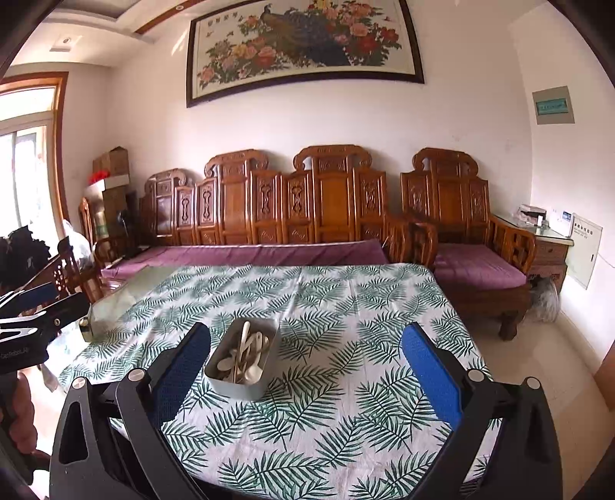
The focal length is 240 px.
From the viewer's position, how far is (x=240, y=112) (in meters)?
1.470

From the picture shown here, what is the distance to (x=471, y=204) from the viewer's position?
1341 millimetres

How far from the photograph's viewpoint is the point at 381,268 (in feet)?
2.973

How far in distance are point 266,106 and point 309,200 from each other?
781 millimetres

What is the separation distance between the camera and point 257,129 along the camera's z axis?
1506 millimetres

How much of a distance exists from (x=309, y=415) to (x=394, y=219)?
41.62 inches

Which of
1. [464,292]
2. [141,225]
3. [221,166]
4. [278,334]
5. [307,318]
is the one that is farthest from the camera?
[141,225]

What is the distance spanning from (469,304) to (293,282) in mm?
855

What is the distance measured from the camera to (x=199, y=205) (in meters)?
1.696

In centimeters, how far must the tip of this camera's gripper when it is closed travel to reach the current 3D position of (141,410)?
9.6

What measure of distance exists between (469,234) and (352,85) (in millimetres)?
1317

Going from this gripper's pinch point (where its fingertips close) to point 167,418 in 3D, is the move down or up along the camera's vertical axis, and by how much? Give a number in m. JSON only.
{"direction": "down", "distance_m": 0.023}

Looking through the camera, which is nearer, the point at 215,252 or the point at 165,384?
the point at 165,384

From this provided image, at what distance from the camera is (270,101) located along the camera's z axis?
1.415 meters

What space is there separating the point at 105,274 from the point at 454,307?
2290 millimetres

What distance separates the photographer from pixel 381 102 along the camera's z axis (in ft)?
4.278

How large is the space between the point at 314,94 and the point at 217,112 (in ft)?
2.477

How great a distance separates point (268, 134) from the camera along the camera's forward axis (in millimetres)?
1510

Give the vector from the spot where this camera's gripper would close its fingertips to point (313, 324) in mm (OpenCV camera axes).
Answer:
(19, 138, 491)

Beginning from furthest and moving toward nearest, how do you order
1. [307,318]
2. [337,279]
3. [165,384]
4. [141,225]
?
[141,225] > [337,279] > [307,318] > [165,384]

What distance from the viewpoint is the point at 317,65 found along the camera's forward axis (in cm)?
124.3

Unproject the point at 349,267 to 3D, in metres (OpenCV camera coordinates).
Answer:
(0.173, 0.029, 0.933)

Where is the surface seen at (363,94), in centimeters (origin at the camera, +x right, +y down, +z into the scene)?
(39.3, -113.5, 130.3)

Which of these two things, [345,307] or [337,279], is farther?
[337,279]

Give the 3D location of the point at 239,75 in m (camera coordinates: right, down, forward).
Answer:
(-0.503, -1.387, 1.332)

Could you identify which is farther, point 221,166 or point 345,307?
point 221,166

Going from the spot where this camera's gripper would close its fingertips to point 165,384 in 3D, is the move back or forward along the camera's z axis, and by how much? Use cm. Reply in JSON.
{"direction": "back", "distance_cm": 6.1}
